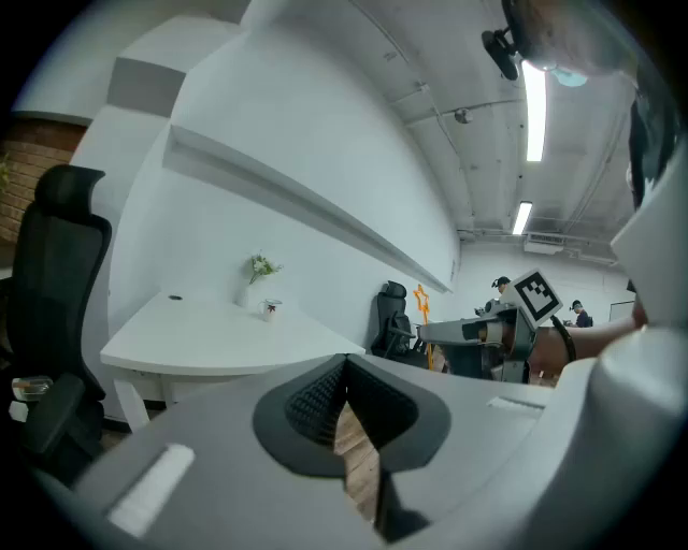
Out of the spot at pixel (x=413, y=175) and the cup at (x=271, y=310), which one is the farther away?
spot at pixel (x=413, y=175)
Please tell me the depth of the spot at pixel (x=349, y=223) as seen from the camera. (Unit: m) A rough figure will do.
1.27
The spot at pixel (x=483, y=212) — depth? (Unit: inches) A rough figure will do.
116
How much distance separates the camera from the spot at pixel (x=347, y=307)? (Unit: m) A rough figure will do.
1.40
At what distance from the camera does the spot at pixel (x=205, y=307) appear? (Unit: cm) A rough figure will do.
59
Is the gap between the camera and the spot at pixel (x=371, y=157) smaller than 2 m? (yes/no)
Yes.
